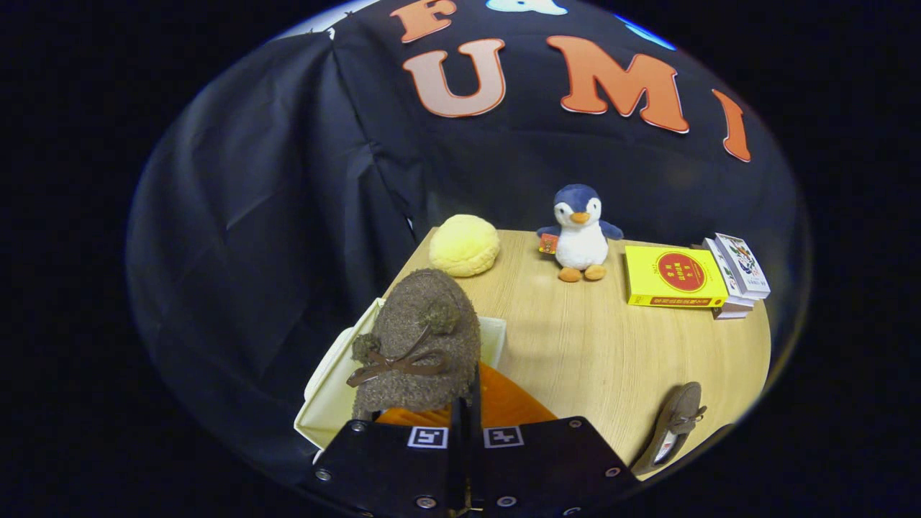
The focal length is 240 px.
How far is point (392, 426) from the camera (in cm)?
6.5
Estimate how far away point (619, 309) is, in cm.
41.1
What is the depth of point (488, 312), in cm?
47.5
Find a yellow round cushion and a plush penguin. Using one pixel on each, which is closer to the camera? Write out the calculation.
Yellow round cushion: pixel (465, 239), depth ≈ 49.7 cm
Plush penguin: pixel (583, 232), depth ≈ 44.3 cm
Comparison: 44.3 < 49.7
Closer to the camera: plush penguin
